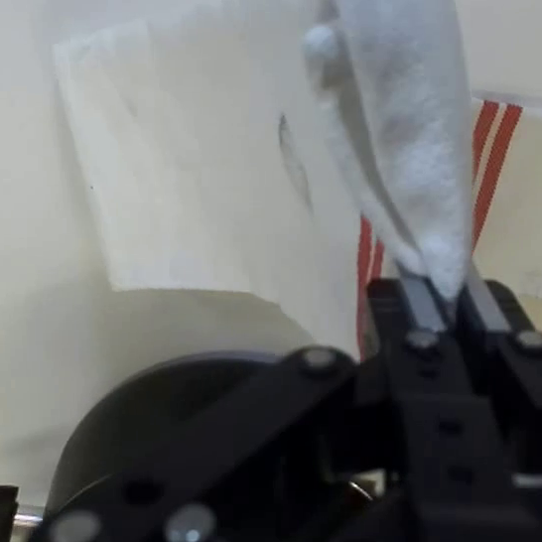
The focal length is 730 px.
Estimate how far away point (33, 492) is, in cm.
58.9
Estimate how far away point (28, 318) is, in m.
0.501
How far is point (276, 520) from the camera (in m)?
0.112
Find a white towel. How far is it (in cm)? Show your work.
Location: (382, 46)
Opposite edges: (328, 131), (467, 105)
Apparent size = √((467 - 328)² + (131 - 105)²) = 141 px
Physical size ≈ 3.1 cm
Depth = focal length · physical size / apparent size = 730 · 3.1 / 141 = 16.0 cm
